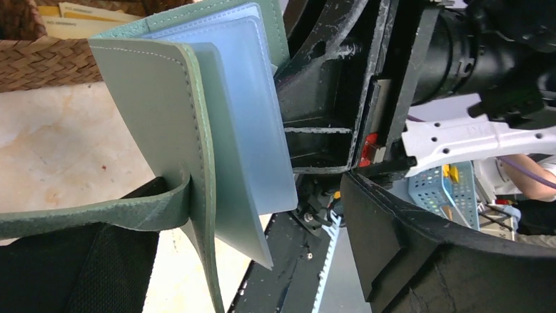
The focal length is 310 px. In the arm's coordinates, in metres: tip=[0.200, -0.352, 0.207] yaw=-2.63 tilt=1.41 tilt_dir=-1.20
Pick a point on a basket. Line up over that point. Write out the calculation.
Basket: at (33, 61)
Going straight down, the gripper lands at: (117, 238)
Gap right in the image ~ -0.104 m
Gap up in the image ~ 0.099 m
Image right, in the arm's axes = (cos(yaw), sin(yaw)) = (cos(-2.63), sin(-2.63)) = (-0.872, -0.490)
Image up, in the arm's axes = (-sin(yaw), cos(yaw)) = (0.490, -0.872)
Move = gap right * image right + gap up * image up = -0.104 * (-0.872, -0.490) + 0.099 * (0.490, -0.872) = (0.139, -0.035) m
Goal = tip + move = (0.200, -0.352) + (0.139, -0.035) = (0.339, -0.387) m
Length of the move = sqrt(0.139**2 + (-0.035)**2) = 0.143 m
Lined up before the move (within 0.02 m)? 0.143 >= 0.02, so no
